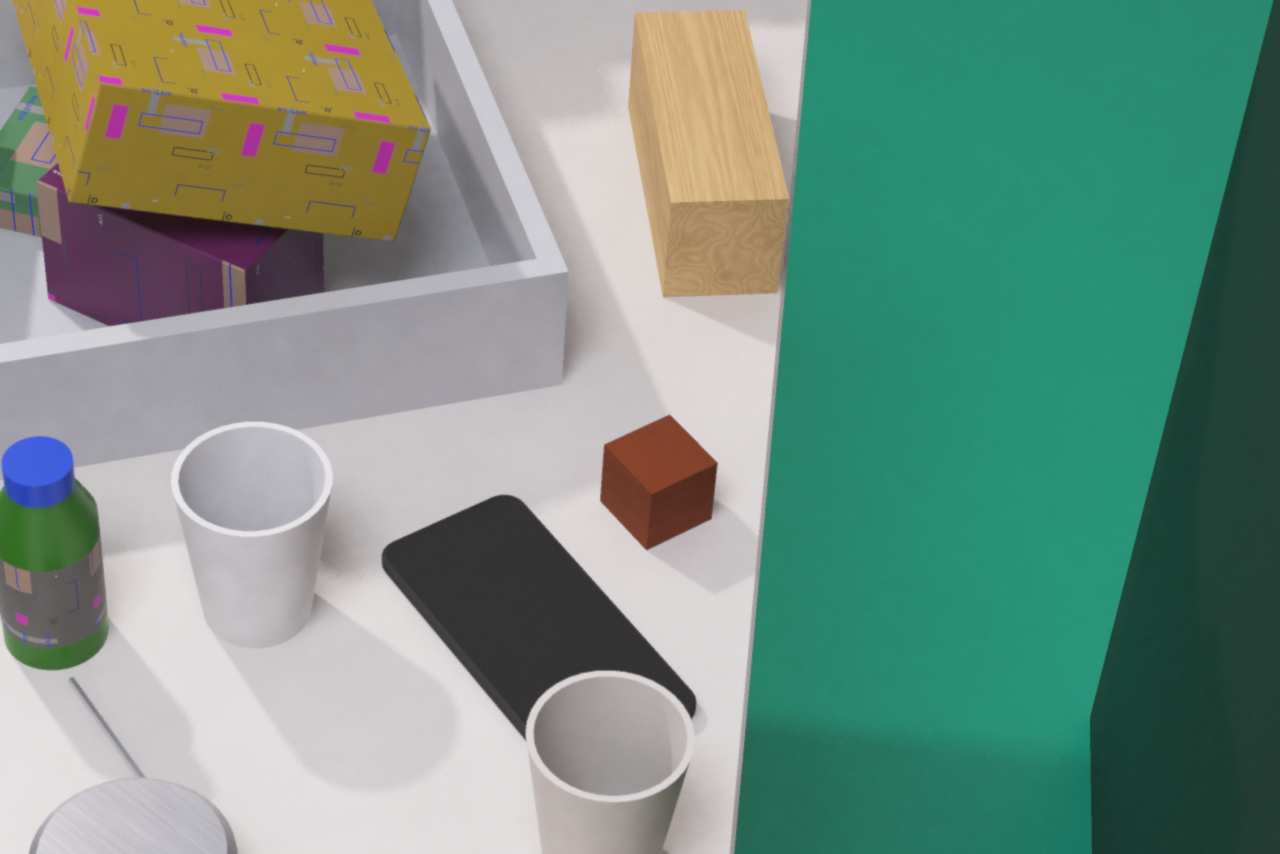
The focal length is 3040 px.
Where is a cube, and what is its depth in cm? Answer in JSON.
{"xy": [658, 482], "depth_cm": 140.2}
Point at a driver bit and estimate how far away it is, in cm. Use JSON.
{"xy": [106, 728], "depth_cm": 132.3}
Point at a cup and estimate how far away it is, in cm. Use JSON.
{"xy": [607, 757], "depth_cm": 128.3}
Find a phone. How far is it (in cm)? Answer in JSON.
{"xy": [518, 606], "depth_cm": 138.2}
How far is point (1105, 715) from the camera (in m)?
2.191
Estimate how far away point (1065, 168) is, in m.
2.735
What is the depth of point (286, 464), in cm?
135.6
